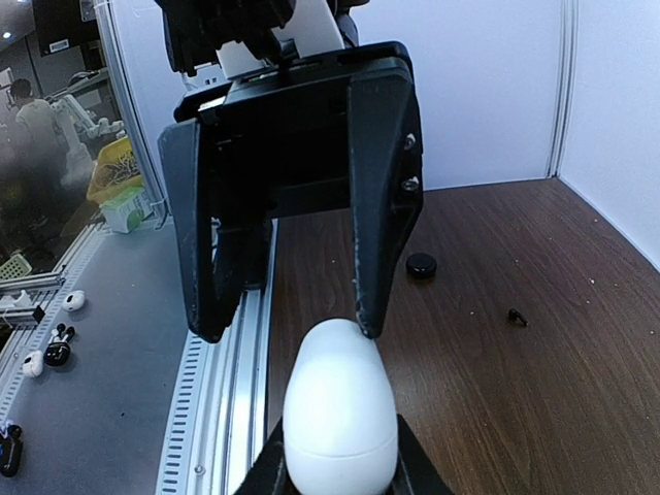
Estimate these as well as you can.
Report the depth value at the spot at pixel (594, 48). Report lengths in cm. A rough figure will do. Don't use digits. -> fifty-four centimetres
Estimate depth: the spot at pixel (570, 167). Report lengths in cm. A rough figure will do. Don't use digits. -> seventy-three centimetres
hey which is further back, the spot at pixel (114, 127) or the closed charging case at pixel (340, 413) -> the spot at pixel (114, 127)
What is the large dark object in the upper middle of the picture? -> It is a black two-fingered robot gripper.
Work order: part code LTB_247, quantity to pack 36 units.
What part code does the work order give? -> LTB_247
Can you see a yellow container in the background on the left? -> Yes, there is one.
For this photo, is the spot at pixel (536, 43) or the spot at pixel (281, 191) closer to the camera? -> the spot at pixel (281, 191)
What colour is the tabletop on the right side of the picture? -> Dark brown
